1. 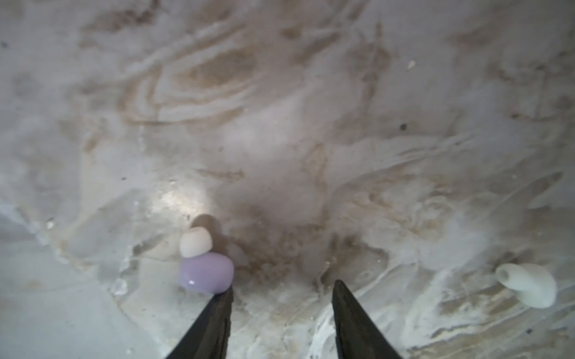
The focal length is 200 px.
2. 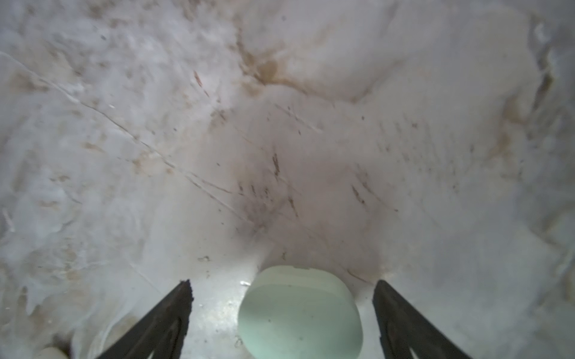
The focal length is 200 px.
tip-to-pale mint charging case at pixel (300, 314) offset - 9 mm right; 8 mm down; 5 mm back
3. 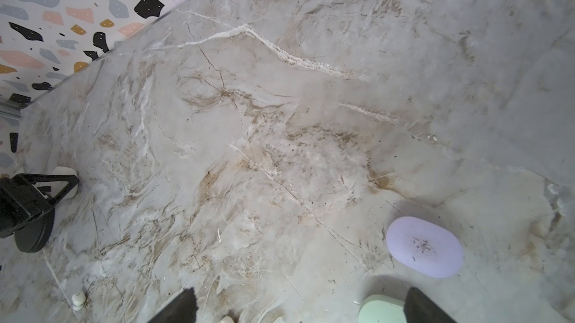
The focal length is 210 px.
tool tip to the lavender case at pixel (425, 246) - 134 mm
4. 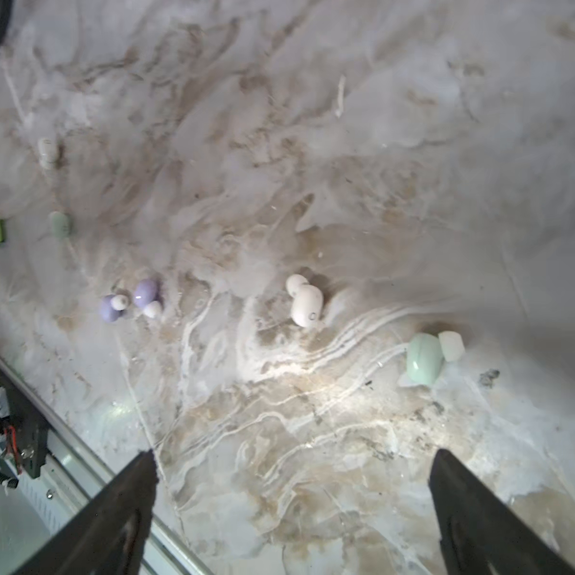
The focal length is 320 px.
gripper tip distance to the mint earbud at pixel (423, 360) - 75 mm
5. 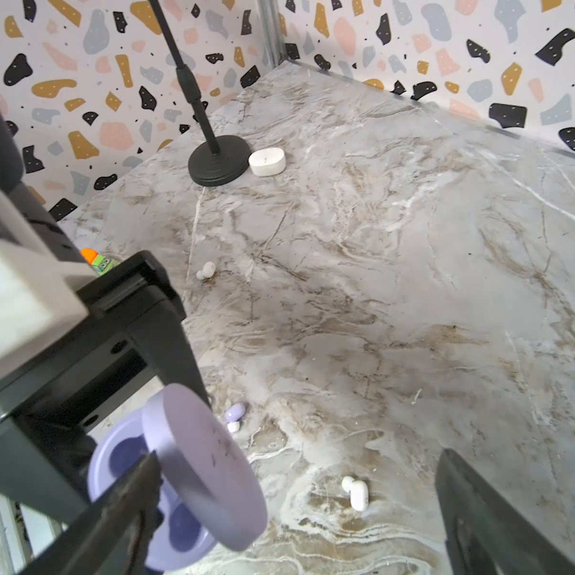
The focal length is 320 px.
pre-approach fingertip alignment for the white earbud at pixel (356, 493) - 52 mm right; 187 mm down
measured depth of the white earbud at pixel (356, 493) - 277 mm
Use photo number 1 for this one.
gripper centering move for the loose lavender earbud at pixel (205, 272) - 31 mm left; 17 mm up
